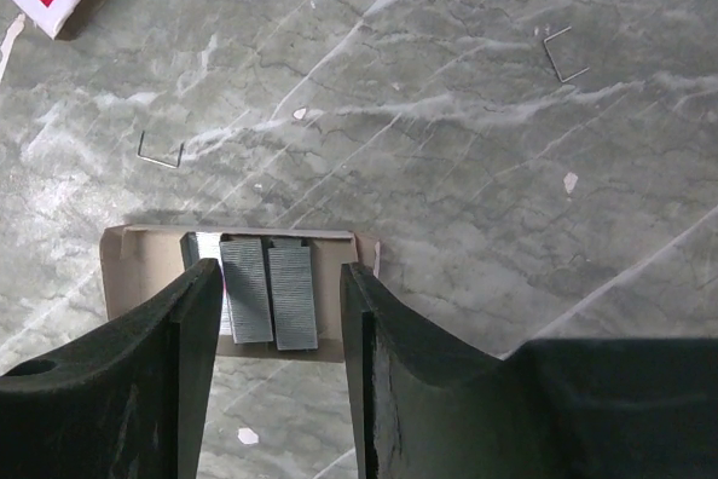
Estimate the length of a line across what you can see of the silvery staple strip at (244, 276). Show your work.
Physical span ~ 3.2 cm
Edge pixels: (240, 240), (253, 341)
Span in pixels = sqrt((253 - 240)**2 + (341 - 240)**2) = 102 px
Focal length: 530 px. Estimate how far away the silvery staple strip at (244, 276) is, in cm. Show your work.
Depth = focal length * physical span / span in pixels = 530 * 3.2 / 102 = 16.6 cm
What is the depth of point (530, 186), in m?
0.150
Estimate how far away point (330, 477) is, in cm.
18.1
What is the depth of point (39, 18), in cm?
13.7
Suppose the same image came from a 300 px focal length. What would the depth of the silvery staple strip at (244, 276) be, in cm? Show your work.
Depth = focal length * physical span / span in pixels = 300 * 3.2 / 102 = 9.4 cm
